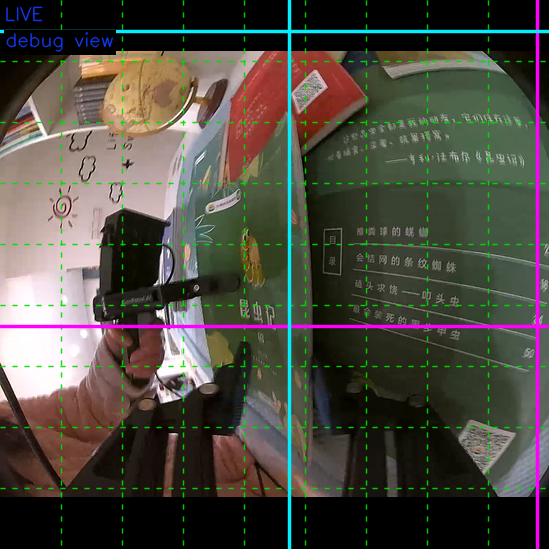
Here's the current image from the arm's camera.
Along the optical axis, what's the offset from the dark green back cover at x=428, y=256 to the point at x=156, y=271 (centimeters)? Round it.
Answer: Around 18 centimetres, I think.
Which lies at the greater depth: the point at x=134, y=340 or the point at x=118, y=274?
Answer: My answer is the point at x=134, y=340.
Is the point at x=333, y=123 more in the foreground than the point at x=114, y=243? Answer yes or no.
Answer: Yes
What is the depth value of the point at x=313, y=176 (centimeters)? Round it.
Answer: About 13 centimetres from the camera.
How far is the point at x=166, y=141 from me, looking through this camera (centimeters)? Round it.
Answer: Roughly 124 centimetres from the viewpoint.
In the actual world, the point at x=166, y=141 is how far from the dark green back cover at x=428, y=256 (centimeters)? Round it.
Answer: It's about 194 centimetres.
